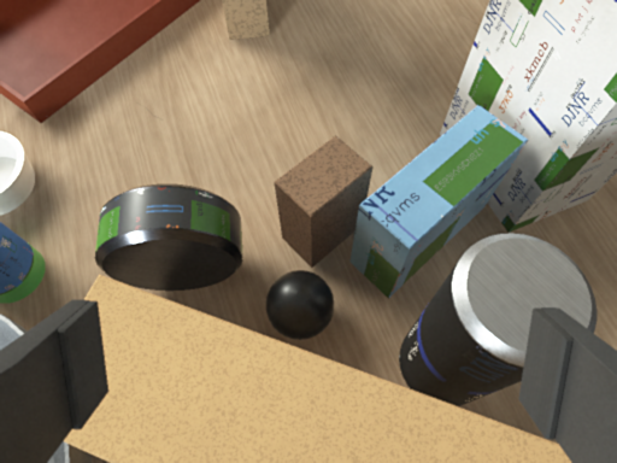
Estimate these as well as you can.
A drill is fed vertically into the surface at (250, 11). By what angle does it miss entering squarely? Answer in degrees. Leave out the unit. 90
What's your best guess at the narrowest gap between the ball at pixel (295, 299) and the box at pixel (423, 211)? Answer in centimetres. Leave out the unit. 3
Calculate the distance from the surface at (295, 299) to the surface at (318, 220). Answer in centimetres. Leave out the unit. 5
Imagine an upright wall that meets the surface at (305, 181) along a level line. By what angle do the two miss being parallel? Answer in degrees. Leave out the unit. 90
